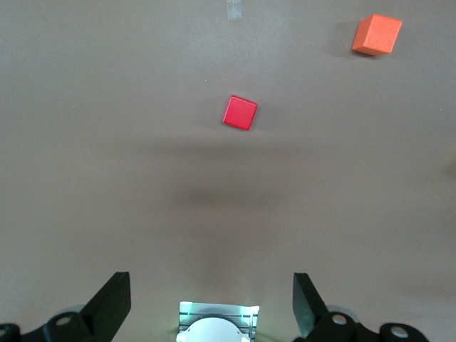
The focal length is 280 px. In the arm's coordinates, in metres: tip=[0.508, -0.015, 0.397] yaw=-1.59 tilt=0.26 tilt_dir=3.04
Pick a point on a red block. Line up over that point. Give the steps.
Red block: pixel (240, 112)
Where the gripper would land: (228, 135)
Error right in the image ≈ 0.023 m
Error up in the image ≈ 0.046 m
Image right, in the arm's axes = (cos(yaw), sin(yaw)) = (cos(-1.59), sin(-1.59)) = (-0.019, -1.000)
Image up, in the arm's axes = (-sin(yaw), cos(yaw)) = (1.000, -0.019)
Move = error right · image right + error up · image up = 0.023 · (-0.019, -1.000) + 0.046 · (1.000, -0.019) = (0.046, -0.024) m
New position = tip + move = (0.508, -0.015) + (0.046, -0.024) = (0.554, -0.039) m
Distance to move = √(0.046² + (-0.024)²) = 0.052 m
Lined up before moving (within 0.02 m)? 0.052 ≥ 0.02, so no
